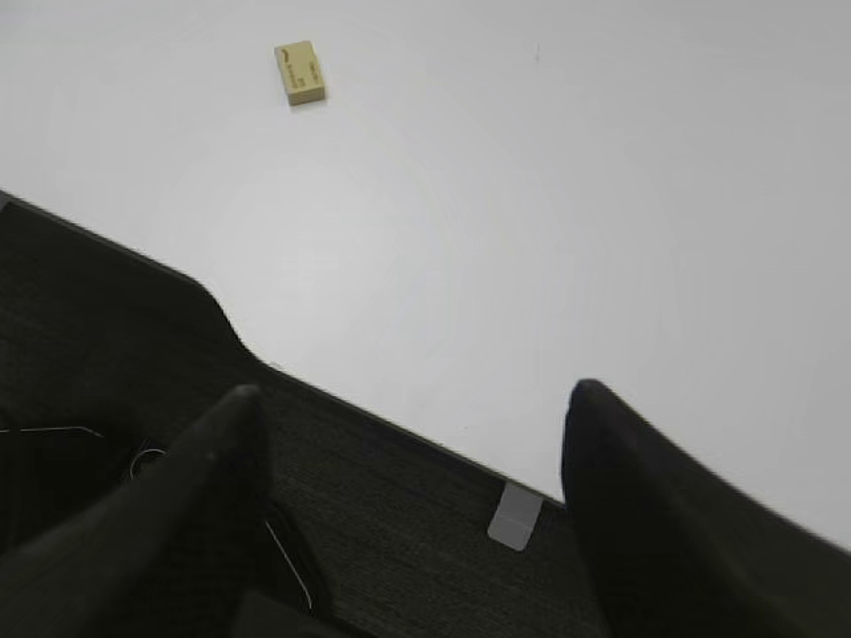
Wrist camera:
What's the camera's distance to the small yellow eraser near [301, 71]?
358 mm
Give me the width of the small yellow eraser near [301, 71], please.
22 mm
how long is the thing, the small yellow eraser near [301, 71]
35 mm
